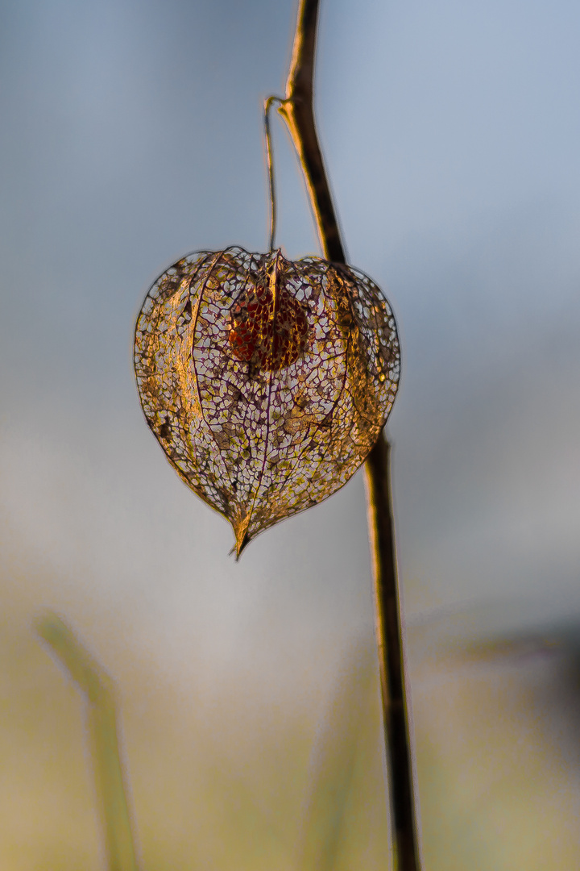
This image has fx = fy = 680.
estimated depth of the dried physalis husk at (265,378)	107 millimeters
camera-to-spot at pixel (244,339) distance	106 millimeters
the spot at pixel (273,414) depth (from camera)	106 millimeters
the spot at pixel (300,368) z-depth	107 millimeters
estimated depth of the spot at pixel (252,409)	107 millimeters
